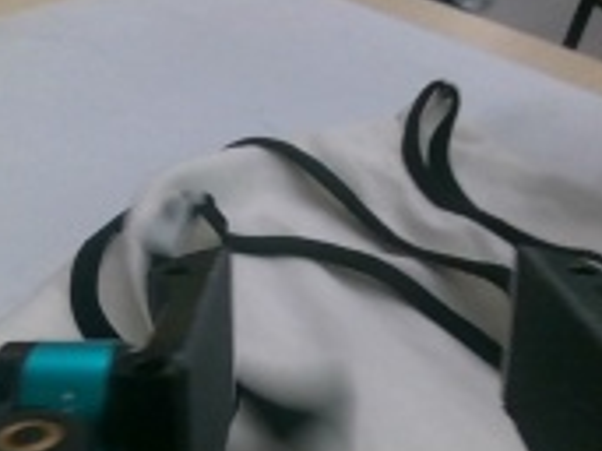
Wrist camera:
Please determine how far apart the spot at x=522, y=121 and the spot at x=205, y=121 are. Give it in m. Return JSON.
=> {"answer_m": 0.176}
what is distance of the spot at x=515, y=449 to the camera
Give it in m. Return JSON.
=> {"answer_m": 0.230}
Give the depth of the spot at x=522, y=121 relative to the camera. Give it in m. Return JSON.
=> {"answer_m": 0.427}
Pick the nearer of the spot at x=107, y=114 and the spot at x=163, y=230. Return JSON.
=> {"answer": "spot at x=163, y=230"}
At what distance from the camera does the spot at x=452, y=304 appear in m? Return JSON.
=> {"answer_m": 0.285}
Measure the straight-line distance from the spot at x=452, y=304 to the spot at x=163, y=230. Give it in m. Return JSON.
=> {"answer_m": 0.110}
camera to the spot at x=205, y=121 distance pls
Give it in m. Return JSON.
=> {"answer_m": 0.373}
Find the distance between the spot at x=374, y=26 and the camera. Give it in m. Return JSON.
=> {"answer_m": 0.515}
